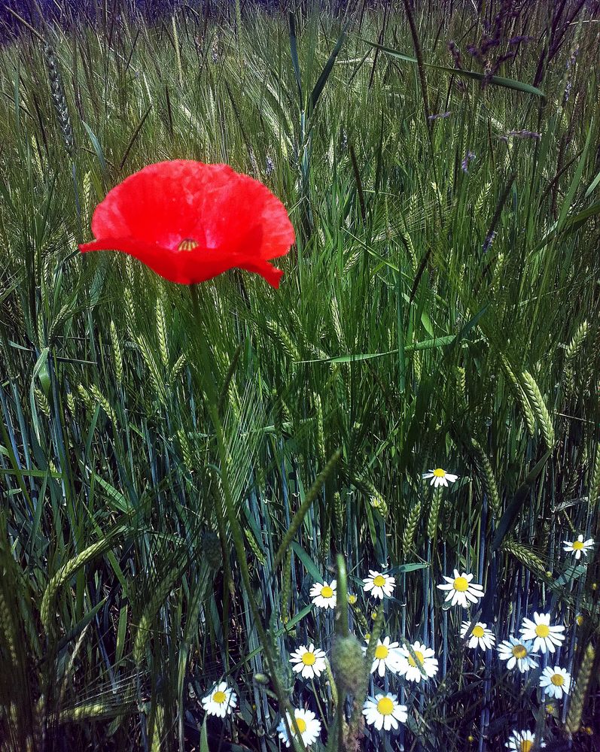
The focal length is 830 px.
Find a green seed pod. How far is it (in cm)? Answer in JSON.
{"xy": [348, 663], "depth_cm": 27.7}
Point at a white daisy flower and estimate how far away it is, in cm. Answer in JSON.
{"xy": [461, 589], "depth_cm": 45.1}
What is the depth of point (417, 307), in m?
0.46
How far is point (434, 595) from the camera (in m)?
0.47
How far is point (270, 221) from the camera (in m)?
0.37
